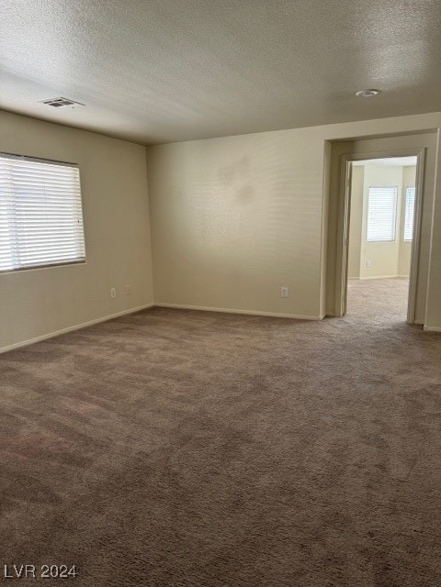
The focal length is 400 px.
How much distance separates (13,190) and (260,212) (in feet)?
9.66

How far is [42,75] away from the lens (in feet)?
10.0

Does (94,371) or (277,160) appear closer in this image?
(94,371)

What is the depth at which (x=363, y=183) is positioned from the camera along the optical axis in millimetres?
8344

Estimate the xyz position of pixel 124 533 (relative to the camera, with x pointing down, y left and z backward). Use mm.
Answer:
(1024, 409, -1720)

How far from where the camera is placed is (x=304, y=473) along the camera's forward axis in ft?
6.92

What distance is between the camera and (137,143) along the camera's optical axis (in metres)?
5.86

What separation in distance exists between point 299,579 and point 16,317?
387 cm

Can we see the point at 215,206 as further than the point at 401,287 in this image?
No

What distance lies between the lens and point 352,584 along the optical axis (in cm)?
145

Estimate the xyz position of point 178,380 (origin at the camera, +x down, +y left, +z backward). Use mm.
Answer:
(730, 351, -3393)

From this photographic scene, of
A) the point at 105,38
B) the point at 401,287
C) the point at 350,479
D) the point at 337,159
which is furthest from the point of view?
the point at 401,287

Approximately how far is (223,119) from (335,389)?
3148 mm

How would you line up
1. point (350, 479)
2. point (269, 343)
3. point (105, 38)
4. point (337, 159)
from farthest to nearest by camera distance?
1. point (337, 159)
2. point (269, 343)
3. point (105, 38)
4. point (350, 479)

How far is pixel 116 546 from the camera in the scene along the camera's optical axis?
5.42 ft

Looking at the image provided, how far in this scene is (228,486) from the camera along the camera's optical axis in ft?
6.62

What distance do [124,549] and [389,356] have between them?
119 inches

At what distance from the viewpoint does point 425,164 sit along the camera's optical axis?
15.3 feet

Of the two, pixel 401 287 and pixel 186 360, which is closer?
pixel 186 360

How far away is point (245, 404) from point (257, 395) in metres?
0.17

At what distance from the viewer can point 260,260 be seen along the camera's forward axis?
5516 mm

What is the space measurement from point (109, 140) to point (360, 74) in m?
3.45

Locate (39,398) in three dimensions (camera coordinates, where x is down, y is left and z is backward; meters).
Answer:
(0.81, 1.40, -3.10)
